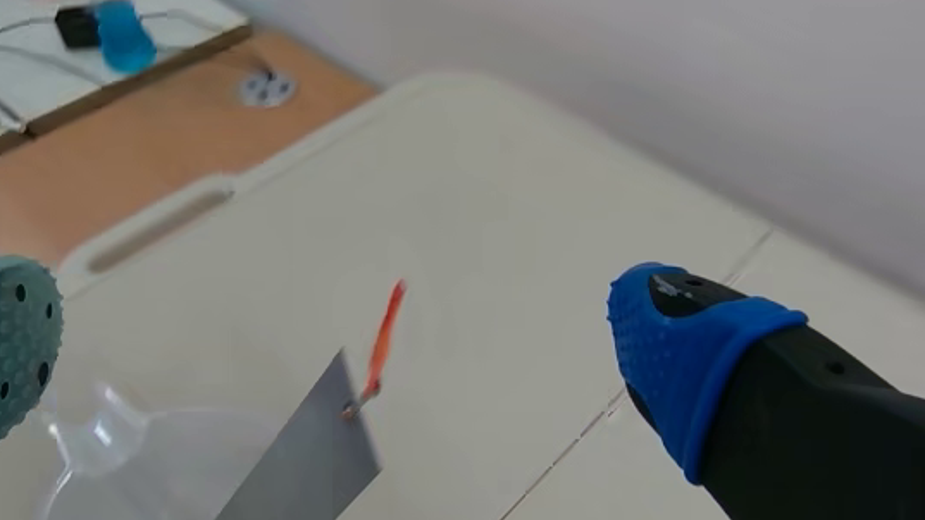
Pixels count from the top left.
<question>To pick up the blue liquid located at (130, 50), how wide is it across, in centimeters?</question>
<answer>6.1</answer>
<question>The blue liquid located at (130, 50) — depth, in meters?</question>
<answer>0.891</answer>
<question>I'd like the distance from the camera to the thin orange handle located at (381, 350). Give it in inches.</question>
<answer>13.9</answer>
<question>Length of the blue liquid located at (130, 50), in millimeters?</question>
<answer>90</answer>
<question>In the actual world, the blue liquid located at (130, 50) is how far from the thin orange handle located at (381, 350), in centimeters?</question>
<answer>72.2</answer>
